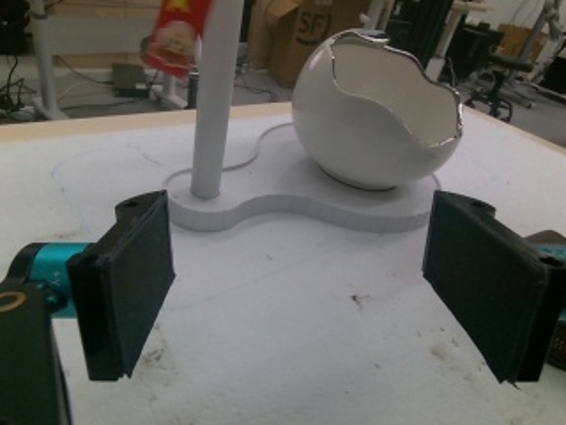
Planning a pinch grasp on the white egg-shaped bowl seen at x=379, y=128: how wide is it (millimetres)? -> 122 mm
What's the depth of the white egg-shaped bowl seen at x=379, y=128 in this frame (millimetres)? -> 256 mm
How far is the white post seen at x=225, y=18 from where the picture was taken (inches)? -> 7.9 in
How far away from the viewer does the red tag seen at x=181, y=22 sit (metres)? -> 0.172 m
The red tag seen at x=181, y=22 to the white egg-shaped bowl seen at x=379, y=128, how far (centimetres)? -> 14.4 cm
